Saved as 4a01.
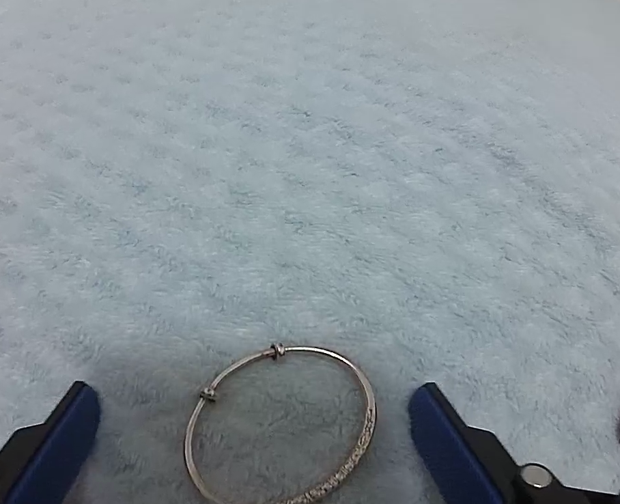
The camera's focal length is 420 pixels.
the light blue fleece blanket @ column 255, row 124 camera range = 17.4 centimeters
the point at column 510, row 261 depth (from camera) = 14.3 centimeters
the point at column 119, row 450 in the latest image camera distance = 9.1 centimeters
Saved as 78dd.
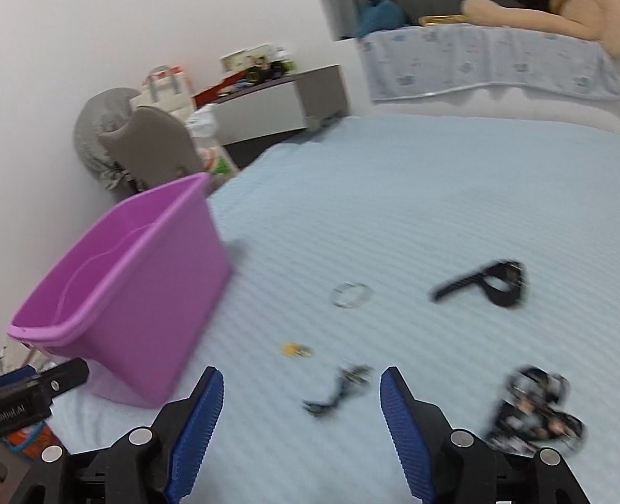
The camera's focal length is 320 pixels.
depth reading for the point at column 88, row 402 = 38.3 centimeters
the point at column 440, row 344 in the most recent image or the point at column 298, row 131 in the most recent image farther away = the point at column 298, row 131 in the most recent image
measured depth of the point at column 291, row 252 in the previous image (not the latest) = 13.5 centimeters
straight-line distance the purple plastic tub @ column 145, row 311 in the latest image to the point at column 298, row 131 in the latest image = 107.4 centimeters
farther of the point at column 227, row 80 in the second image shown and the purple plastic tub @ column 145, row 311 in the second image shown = the point at column 227, row 80 in the second image shown
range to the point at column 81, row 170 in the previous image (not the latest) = 14.9 centimeters
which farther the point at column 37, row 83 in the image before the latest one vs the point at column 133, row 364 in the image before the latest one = the point at column 37, row 83 in the image before the latest one
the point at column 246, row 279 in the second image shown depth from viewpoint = 54.1 centimeters
